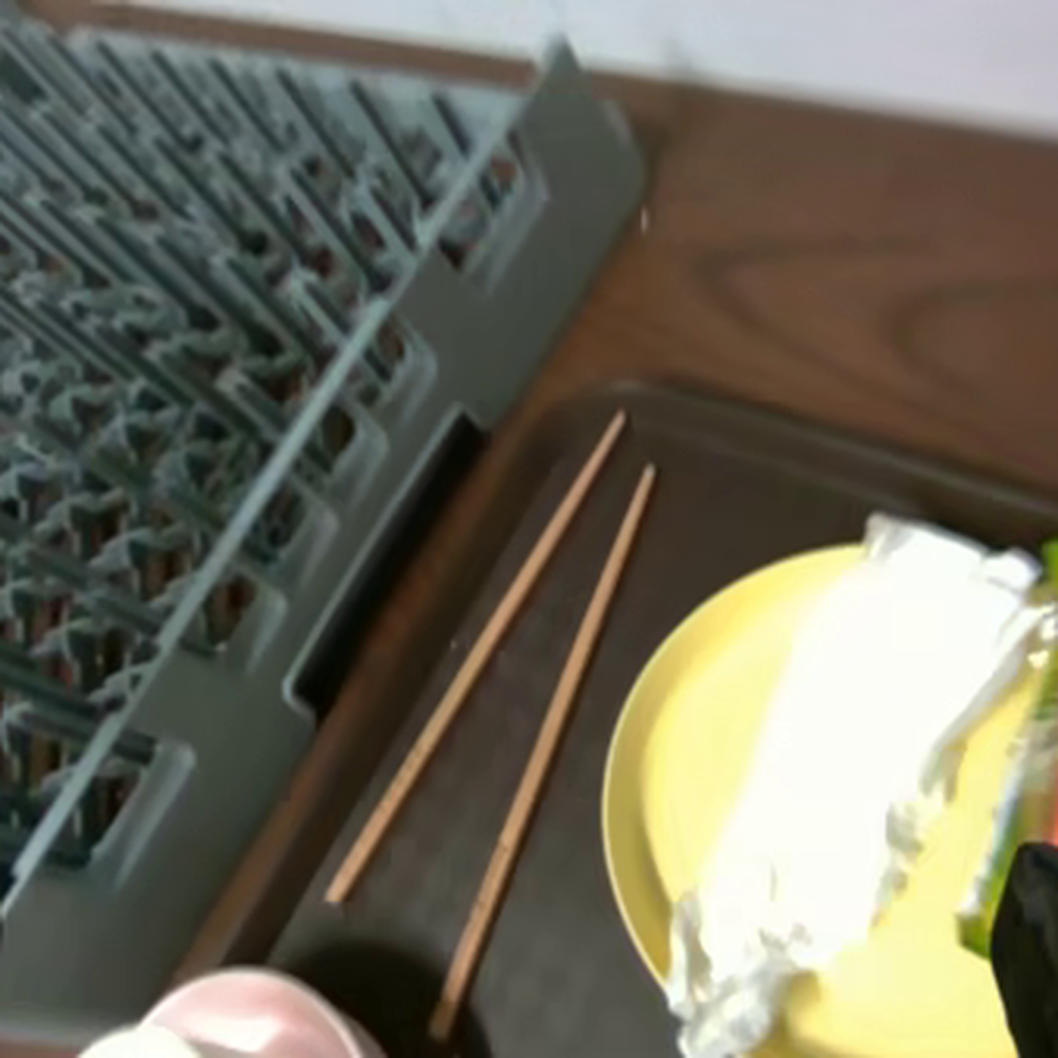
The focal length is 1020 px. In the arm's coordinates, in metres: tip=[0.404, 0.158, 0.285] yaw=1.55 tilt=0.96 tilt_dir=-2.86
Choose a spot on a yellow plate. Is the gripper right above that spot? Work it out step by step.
Yellow plate: pixel (884, 1050)
Where the gripper would land: (822, 1030)
Gap right in the picture ~ 0.018 m
Gap up in the picture ~ -0.006 m
Picture right, in the arm's axes = (cos(yaw), sin(yaw)) = (cos(1.55), sin(1.55)) = (0.021, 1.000)
Picture up, in the arm's axes = (-sin(yaw), cos(yaw)) = (-1.000, 0.021)
Move = gap right * picture right + gap up * picture up = 0.018 * (0.021, 1.000) + (-0.006) * (-1.000, 0.021) = (0.006, 0.018) m
New position = tip + move = (0.404, 0.158) + (0.006, 0.018) = (0.410, 0.176) m
Length of the move = sqrt(0.006**2 + 0.018**2) = 0.019 m
Lined up (within 0.02 m)? 0.019 < 0.02, so yes
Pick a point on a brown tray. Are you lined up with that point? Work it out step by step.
Brown tray: pixel (774, 486)
Where the gripper would land: (822, 1030)
Gap right in the picture ~ 0.008 m (measured in the arm's xy plane; from this camera angle, the point appears left of the landing spot)
Gap up in the picture ~ 0.200 m
Picture right, in the arm's axes = (cos(yaw), sin(yaw)) = (cos(1.55), sin(1.55)) = (0.021, 1.000)
Picture up, in the arm's axes = (-sin(yaw), cos(yaw)) = (-1.000, 0.021)
Move = gap right * picture right + gap up * picture up = 0.008 * (0.021, 1.000) + 0.200 * (-1.000, 0.021) = (-0.200, 0.012) m
New position = tip + move = (0.404, 0.158) + (-0.200, 0.012) = (0.204, 0.170) m
Length of the move = sqrt((-0.200)**2 + 0.012**2) = 0.200 m
Lined up (within 0.02 m)? 0.200 >= 0.02, so no
